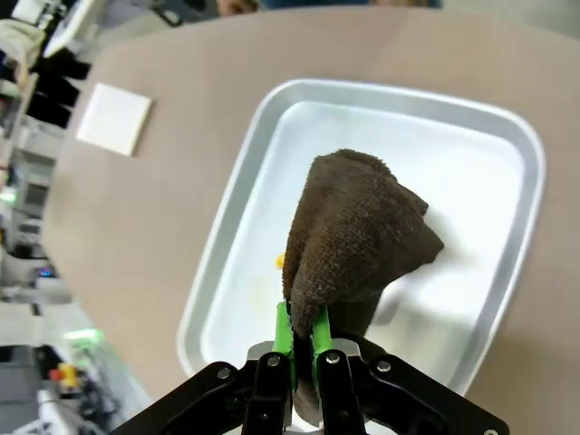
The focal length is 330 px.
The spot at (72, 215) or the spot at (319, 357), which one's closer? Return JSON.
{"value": "spot at (319, 357)"}
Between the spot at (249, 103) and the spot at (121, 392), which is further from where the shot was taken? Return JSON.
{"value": "spot at (121, 392)"}
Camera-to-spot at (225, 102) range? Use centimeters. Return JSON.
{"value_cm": 43.3}
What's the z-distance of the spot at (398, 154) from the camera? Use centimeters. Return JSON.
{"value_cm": 29.9}
